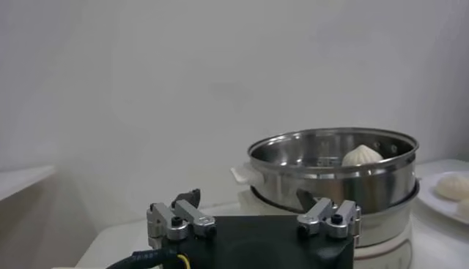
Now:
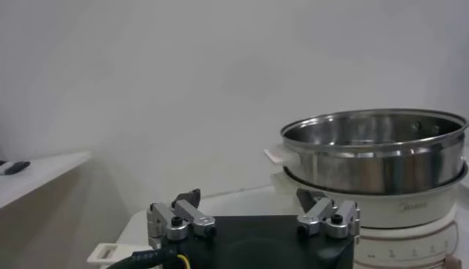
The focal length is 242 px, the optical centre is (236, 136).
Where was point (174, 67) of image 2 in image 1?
[146, 81]
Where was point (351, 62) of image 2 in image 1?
[321, 80]
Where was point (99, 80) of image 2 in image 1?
[66, 92]
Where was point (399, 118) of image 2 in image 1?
[362, 137]
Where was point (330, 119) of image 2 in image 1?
[297, 137]
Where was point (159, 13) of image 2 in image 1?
[132, 27]
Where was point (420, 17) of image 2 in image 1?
[384, 41]
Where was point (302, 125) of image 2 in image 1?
[270, 142]
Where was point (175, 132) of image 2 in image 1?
[146, 146]
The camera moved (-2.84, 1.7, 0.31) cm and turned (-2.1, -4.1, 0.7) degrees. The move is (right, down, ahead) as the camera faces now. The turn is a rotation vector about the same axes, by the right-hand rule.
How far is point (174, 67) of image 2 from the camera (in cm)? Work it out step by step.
Match in image 1: (146, 81)
Lens distortion: small
Without the rotation = (146, 81) rotated by (2.1, 4.1, -0.7) degrees = (164, 74)
Disparity in x = 164 - 174 = -10 px
Pixels from centre = 164 - 236 = -72 px
Depth = (focal length × move right - pixels from centre × move ahead) / disparity = (242 × (-2.84) - (-72) × 0.31) / (-10) = (-687.28 - (-22.32)) / (-10) = -664.96 / (-10) = 66.5 cm
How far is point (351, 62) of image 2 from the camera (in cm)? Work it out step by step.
Match in image 1: (321, 80)
Lens distortion: small
Without the rotation = (321, 80) rotated by (2.1, 4.1, -0.7) degrees = (341, 68)
Disparity in x = 341 - 351 = -10 px
Pixels from centre = 341 - 236 = 105 px
Depth = (focal length × move right - pixels from centre × move ahead) / disparity = (242 × (-2.84) - 105 × 0.31) / (-10) = (-687.28 - 32.55) / (-10) = -719.83 / (-10) = 72.0 cm
